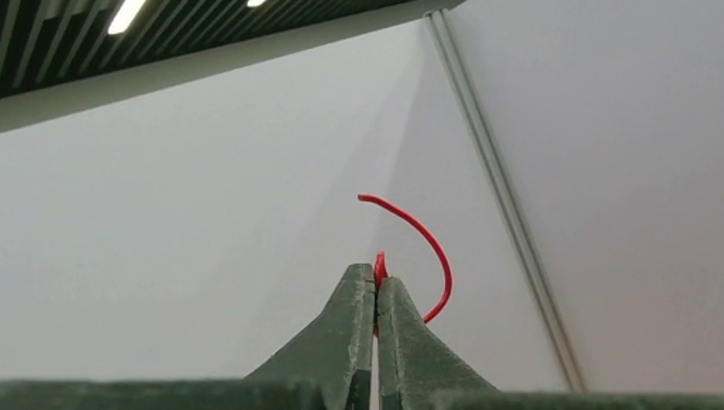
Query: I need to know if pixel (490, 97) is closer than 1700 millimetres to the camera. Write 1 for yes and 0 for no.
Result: 1
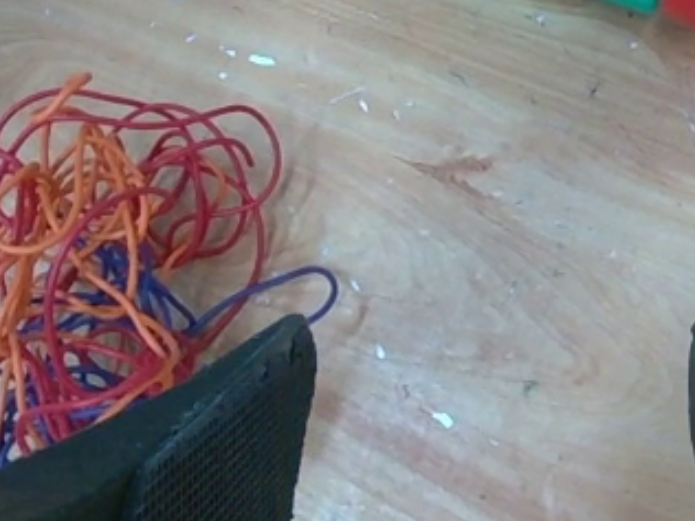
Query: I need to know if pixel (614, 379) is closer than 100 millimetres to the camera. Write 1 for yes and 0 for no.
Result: 0
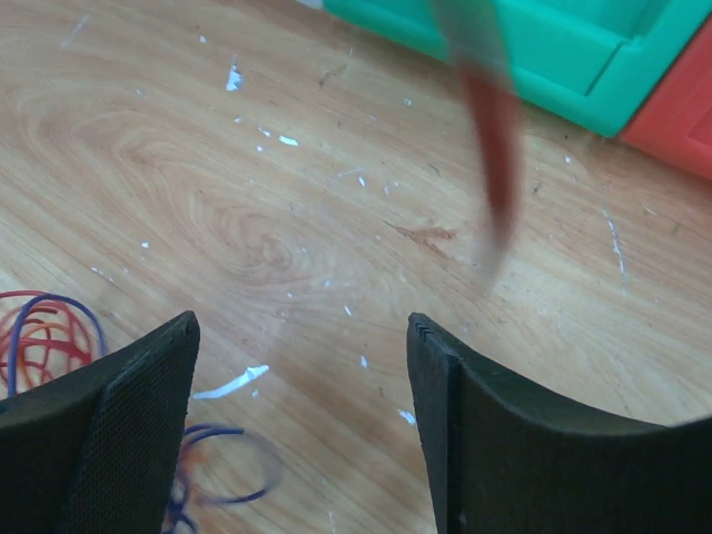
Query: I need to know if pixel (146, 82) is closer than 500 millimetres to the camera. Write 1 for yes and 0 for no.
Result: 1
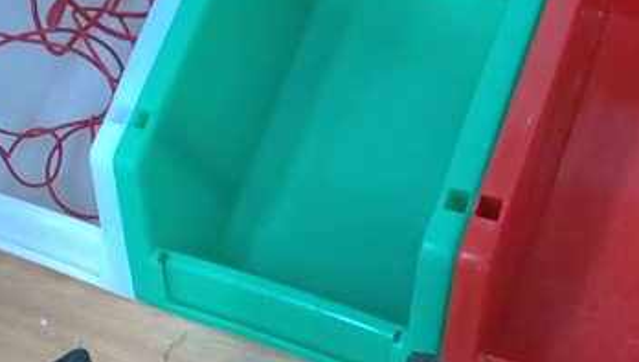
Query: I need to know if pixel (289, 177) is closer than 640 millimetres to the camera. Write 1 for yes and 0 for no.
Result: 1
